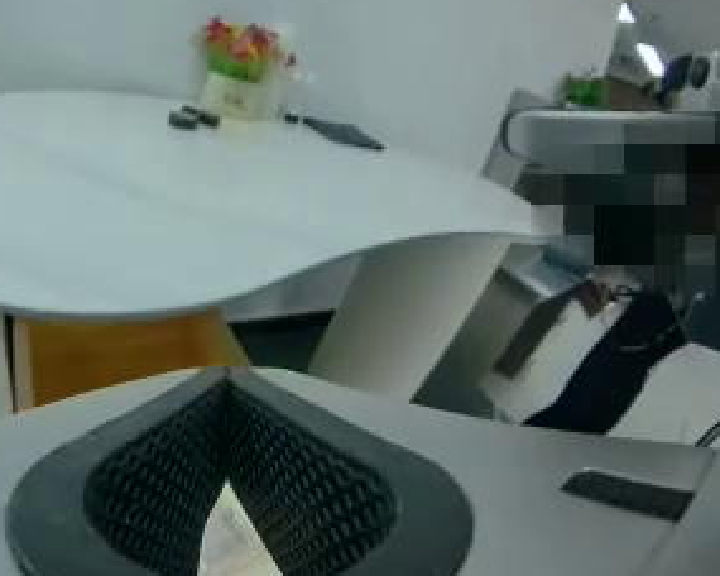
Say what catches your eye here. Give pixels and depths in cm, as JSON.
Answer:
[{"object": "table", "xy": [155, 208], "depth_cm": 30.0}]

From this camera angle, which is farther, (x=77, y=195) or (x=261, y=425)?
(x=77, y=195)

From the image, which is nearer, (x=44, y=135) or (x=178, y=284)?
(x=178, y=284)

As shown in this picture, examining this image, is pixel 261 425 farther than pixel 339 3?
No

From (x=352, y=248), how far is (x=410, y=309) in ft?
1.728

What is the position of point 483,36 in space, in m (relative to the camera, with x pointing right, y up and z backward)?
(0.444, 0.747, -1.086)

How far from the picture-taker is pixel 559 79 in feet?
4.994

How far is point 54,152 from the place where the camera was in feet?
0.961

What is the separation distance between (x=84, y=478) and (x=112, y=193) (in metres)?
0.315

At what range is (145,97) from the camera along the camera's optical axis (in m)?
0.582

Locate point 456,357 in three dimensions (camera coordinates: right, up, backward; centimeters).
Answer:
(40.5, -29.5, -174.1)

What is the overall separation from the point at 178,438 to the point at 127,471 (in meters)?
0.018

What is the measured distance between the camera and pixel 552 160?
7.22 inches

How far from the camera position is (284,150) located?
0.589 metres

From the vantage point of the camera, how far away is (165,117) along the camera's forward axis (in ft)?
1.709

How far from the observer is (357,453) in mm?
77

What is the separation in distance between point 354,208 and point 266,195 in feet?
0.391

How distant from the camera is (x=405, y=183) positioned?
67.8cm
